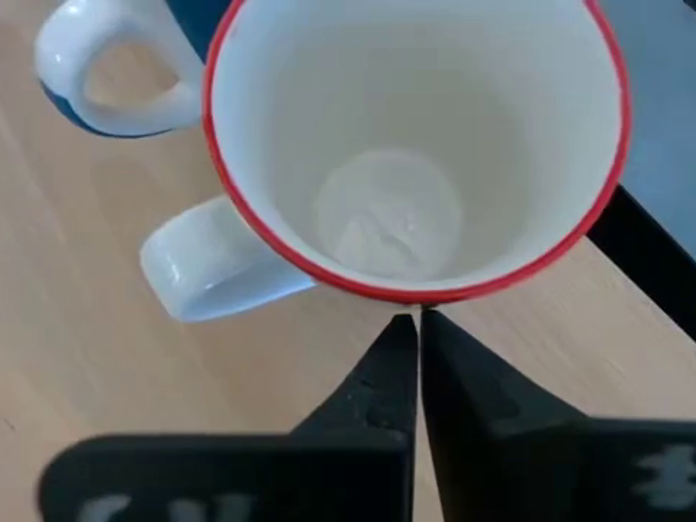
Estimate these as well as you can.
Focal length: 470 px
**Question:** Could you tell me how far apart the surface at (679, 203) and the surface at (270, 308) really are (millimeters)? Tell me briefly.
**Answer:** That's roughly 1097 mm.

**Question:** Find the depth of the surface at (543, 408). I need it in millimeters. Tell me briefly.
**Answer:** Maybe 64 mm.

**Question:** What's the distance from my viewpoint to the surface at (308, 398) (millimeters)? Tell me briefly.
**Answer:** Close to 322 mm.

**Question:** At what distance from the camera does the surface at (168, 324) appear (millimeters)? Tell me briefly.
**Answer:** Its depth is about 334 mm.

